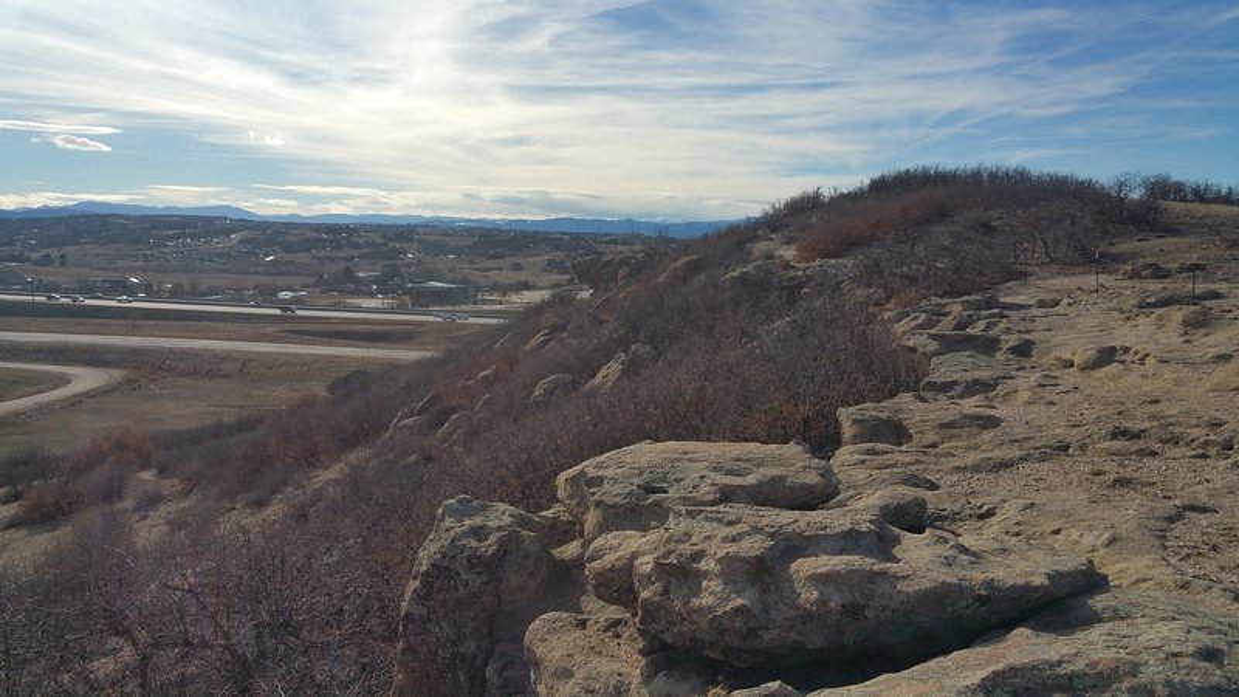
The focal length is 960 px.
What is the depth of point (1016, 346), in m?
9.227
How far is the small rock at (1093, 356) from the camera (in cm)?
824.2
